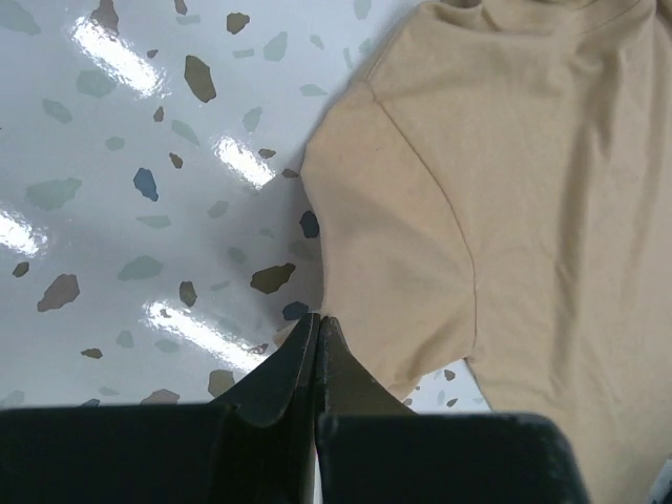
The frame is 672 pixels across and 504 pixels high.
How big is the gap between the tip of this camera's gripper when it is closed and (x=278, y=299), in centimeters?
9.0

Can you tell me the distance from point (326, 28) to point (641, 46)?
0.858 feet

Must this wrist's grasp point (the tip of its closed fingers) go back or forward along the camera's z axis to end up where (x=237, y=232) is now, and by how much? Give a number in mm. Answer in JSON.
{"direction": "forward", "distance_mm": 67}

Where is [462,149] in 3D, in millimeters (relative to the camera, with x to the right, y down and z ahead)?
(78, -69, 267)

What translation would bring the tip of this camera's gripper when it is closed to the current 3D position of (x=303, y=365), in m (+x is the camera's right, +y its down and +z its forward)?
(-0.001, 0.001, -0.054)

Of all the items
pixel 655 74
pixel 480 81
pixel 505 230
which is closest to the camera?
pixel 480 81

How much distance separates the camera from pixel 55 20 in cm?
16.5

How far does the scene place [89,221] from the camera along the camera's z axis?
0.604ft

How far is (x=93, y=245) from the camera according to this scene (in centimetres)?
18.7

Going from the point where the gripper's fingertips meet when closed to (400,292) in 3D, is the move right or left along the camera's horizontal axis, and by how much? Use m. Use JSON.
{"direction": "right", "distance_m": 0.045}

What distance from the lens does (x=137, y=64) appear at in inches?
7.09

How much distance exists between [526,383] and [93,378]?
316 mm

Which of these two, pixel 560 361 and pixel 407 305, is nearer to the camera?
pixel 407 305

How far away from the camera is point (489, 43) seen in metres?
0.254

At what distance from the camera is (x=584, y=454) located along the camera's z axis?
41.5 cm

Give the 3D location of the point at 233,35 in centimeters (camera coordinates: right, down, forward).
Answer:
(-5.3, -10.6, 19.5)

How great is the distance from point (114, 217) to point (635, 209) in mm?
402

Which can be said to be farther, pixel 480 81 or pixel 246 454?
pixel 480 81

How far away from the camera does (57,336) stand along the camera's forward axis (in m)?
0.187

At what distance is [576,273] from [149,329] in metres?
0.320

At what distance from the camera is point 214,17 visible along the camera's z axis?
7.48 inches

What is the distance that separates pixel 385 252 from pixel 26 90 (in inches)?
7.42

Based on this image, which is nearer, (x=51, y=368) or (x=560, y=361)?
(x=51, y=368)

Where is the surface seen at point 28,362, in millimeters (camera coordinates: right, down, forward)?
(-143, 49, 184)

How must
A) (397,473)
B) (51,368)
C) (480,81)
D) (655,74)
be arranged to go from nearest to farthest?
(397,473) → (51,368) → (480,81) → (655,74)

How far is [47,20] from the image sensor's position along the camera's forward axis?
164 millimetres

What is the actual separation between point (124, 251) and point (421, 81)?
0.188 meters
